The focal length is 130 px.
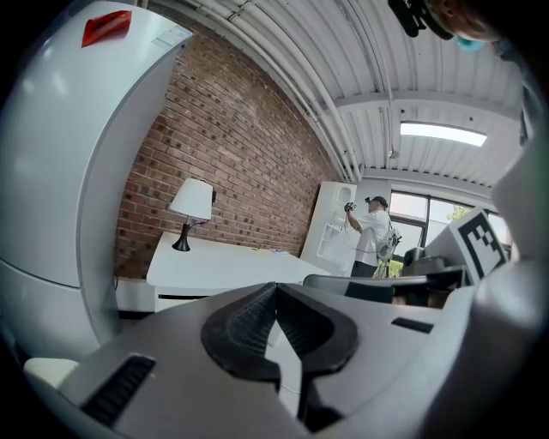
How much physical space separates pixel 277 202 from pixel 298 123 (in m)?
1.123

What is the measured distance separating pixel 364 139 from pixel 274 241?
2.402m

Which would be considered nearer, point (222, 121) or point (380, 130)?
point (222, 121)

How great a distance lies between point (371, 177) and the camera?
2549 mm

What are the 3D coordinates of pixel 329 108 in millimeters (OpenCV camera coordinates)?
(666, -1331, 1221)

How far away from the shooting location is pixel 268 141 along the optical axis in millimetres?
1216

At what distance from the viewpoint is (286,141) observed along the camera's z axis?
141.0 centimetres

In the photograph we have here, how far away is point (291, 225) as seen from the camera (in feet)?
5.791

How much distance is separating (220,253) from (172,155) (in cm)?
72.7

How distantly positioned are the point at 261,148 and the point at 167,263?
119.2cm

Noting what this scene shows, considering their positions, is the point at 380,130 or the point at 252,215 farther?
the point at 380,130

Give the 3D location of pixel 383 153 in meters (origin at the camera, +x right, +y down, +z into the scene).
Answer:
(2.163, -1.294, 1.959)

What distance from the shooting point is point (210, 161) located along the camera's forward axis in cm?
88.1

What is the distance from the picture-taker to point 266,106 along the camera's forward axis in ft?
3.604

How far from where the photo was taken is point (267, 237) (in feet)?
4.837

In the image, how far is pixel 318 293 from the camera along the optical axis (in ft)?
0.259

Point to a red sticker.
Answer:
(106,27)

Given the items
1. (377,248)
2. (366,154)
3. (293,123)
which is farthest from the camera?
(366,154)
